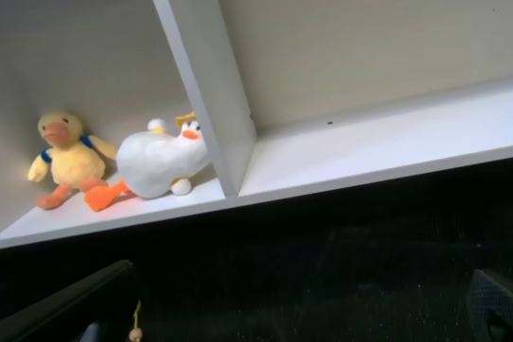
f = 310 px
Question: Which of the yellow duck plush @ (71, 157) and the white divider @ (191, 17) has the smaller distance to the fingertips?
Answer: The white divider

Question: Is the white goose plush @ (161, 158) right of the gripper or left of it?
Answer: Left

Question: how far ahead of the gripper tips is the white goose plush @ (161, 158) along its axis
Answer: About 22.6 centimetres

